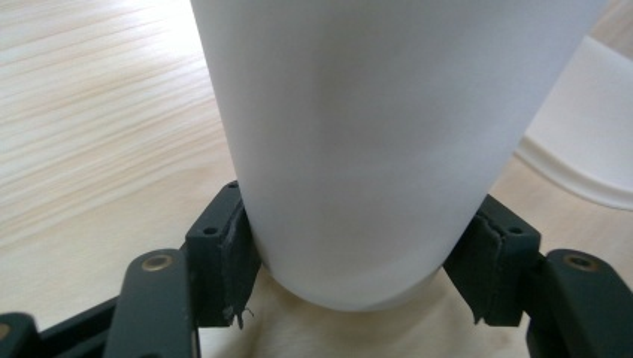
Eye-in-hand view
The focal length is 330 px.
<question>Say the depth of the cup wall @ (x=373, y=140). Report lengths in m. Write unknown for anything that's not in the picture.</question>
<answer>about 0.044 m</answer>
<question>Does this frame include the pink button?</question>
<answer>no</answer>
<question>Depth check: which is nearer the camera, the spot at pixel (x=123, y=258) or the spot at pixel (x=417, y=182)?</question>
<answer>the spot at pixel (x=417, y=182)</answer>
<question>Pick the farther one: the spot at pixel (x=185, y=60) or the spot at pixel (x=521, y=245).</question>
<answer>the spot at pixel (x=185, y=60)</answer>
